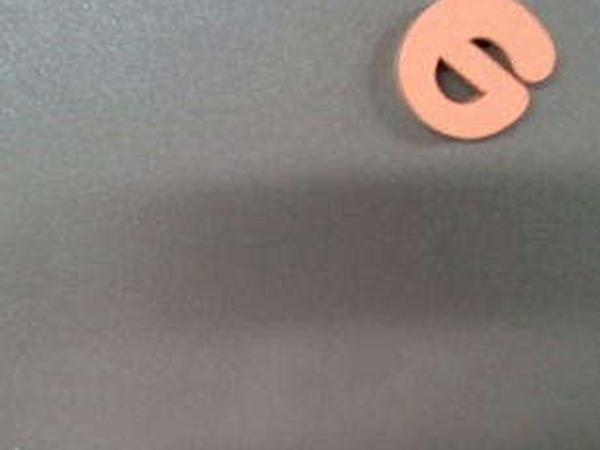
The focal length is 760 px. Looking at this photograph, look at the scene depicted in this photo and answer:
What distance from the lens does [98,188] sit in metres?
0.149

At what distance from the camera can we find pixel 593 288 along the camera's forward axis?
0.153 meters

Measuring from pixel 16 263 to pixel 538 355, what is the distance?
10.8cm

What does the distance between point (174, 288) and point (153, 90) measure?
0.129 ft

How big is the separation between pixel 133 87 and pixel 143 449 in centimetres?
7.5

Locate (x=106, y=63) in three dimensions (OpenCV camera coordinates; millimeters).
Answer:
(-37, -31, 146)

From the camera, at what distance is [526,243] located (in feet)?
0.498

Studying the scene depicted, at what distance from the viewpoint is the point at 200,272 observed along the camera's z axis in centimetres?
15.2

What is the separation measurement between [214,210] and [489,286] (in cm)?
5.7

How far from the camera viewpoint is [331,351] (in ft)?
0.507

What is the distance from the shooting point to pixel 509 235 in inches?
5.97

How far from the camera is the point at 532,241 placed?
15.2 cm

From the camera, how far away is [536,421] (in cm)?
15.7

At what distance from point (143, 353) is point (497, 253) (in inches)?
2.92

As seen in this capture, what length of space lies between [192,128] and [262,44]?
2.1 cm

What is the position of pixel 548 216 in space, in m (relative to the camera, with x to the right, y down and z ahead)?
(0.048, -0.001, 0.151)

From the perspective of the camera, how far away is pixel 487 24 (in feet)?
0.455

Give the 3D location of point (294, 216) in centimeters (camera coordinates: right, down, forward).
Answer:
(-0.1, -0.2, 15.0)
